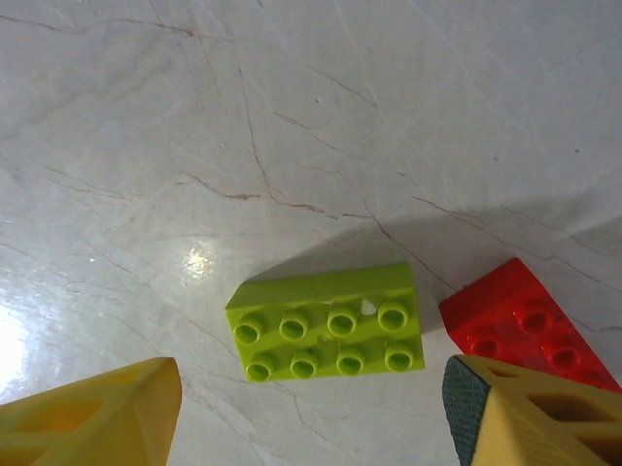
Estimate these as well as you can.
What is the depth value of the surface at (217, 136)?
A) 47 mm
B) 77 mm
C) 128 mm
D) 212 mm
C
What is the depth value of the surface at (355, 75)?
A) 115 mm
B) 53 mm
C) 78 mm
D) 36 mm
A
What is the depth value of the lime lego at (329, 323)?
A) 121 mm
B) 230 mm
C) 440 mm
D) 63 mm
A
What is the depth value of the red lego at (520, 325)?
A) 53 mm
B) 112 mm
B
What is the depth value of the surface at (111, 132)?
A) 206 mm
B) 133 mm
C) 85 mm
D) 55 mm
B
What is the depth value of the surface at (582, 24)?
A) 103 mm
B) 166 mm
A
Please report the distance between the lens and the surface at (303, 282).
A) 84 mm
B) 136 mm
B
distance from camera to the surface at (58, 319)?
A) 43 mm
B) 22 mm
C) 167 mm
D) 85 mm
C
